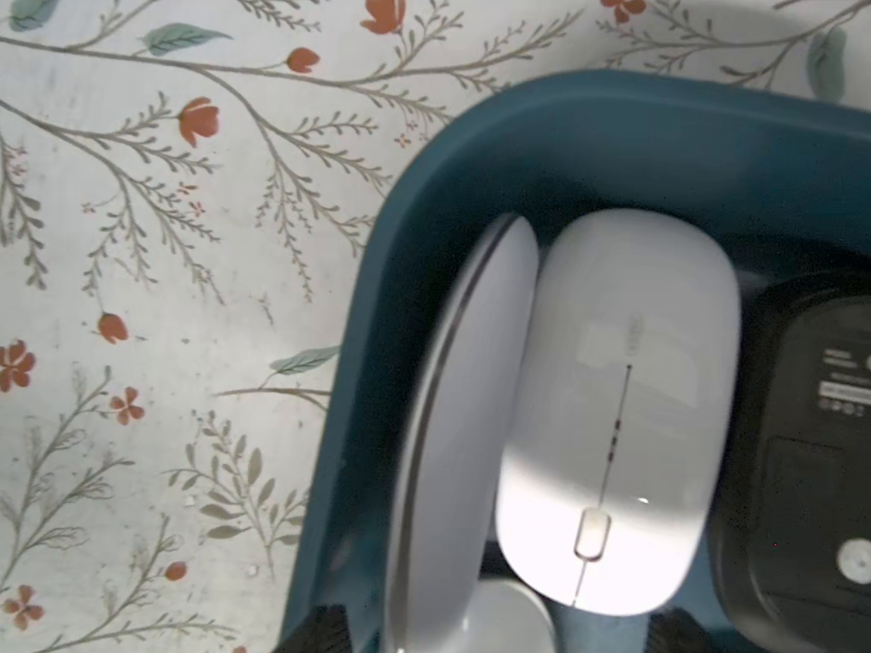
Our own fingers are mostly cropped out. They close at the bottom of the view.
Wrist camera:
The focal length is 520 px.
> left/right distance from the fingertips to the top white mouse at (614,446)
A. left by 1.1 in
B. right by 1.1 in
B
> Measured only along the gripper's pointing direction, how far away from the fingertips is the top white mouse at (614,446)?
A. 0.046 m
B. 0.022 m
A
